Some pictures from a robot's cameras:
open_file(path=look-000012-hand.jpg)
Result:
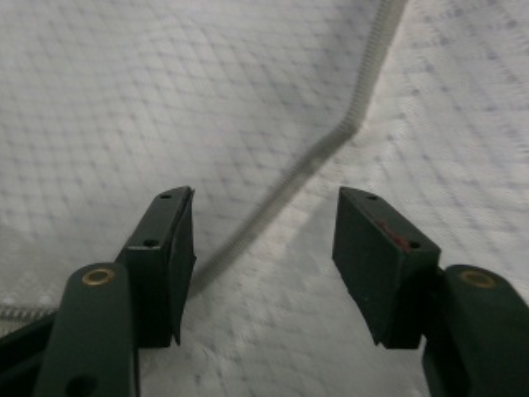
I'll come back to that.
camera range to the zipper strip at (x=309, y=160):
12 cm
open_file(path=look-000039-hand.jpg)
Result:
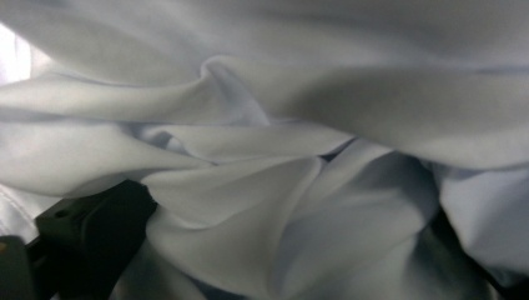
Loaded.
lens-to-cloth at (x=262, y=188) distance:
7 cm
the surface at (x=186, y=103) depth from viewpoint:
7 cm
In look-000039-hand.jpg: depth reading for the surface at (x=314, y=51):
7 cm
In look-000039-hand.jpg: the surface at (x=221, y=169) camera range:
7 cm
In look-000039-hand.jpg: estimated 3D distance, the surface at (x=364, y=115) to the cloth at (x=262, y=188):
3 cm
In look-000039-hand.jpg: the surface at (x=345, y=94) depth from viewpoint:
7 cm
